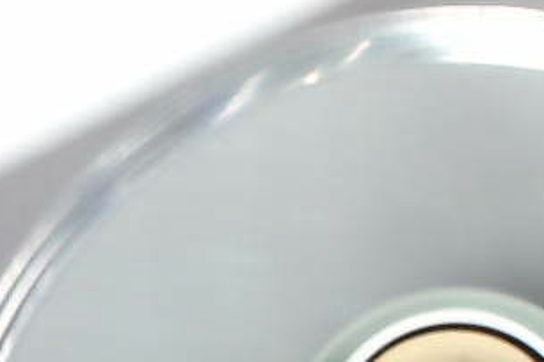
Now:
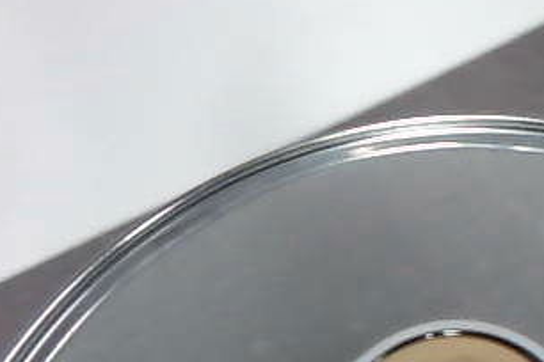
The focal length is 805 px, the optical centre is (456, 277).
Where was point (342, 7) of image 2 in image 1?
out of view
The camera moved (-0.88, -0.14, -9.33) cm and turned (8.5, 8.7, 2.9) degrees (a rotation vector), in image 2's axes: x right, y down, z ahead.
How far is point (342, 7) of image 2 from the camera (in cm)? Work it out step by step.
Match in image 1: out of view, so can't triangulate
Depth ≈ 73.5 cm
